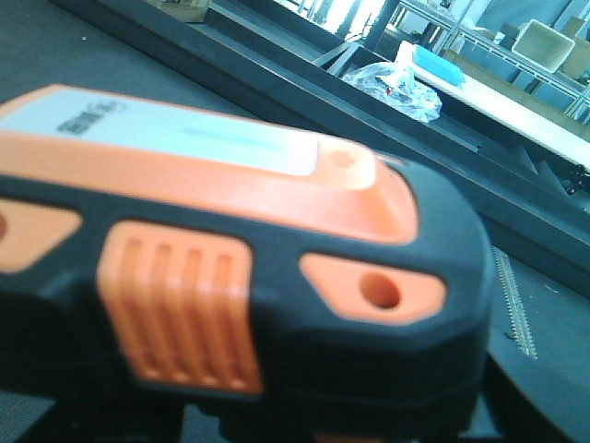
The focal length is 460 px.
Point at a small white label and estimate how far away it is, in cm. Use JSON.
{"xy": [76, 114], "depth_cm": 9.0}
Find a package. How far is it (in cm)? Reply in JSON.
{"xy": [388, 80], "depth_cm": 139.2}
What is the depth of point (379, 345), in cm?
6.0
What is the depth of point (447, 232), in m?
0.075
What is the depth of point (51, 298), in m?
0.059
